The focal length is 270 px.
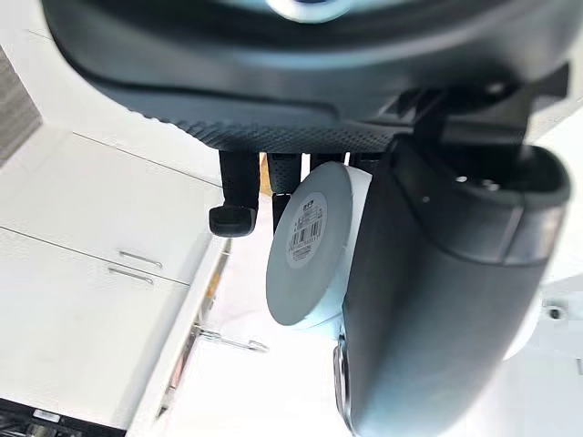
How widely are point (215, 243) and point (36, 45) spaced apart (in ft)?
2.53

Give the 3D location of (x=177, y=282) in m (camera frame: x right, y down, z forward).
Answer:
(-0.422, 0.162, 0.894)

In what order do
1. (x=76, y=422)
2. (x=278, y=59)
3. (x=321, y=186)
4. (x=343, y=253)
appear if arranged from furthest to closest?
(x=76, y=422) → (x=321, y=186) → (x=343, y=253) → (x=278, y=59)

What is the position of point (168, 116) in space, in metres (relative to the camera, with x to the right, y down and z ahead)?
(-0.031, -0.026, 0.060)

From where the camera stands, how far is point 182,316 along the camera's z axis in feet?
2.73

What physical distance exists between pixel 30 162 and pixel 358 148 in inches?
49.67

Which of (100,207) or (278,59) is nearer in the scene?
(278,59)

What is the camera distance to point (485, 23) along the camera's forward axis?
36mm

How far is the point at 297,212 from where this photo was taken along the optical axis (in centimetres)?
10.6

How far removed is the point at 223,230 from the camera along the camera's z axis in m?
0.13

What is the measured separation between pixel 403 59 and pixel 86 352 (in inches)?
39.56

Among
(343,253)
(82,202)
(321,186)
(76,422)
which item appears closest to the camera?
(343,253)

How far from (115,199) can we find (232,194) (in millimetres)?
1023

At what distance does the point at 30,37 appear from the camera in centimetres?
74.1

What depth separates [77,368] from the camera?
727 mm

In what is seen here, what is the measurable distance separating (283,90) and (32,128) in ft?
4.46

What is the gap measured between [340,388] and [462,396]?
32 millimetres

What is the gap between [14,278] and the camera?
76.7 cm

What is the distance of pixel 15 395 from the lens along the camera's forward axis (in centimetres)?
66.1

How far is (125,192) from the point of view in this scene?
959 millimetres

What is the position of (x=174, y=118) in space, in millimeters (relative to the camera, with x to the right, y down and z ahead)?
(-30, -26, 62)

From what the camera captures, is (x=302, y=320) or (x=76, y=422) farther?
(x=76, y=422)

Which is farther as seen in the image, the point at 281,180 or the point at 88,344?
the point at 88,344
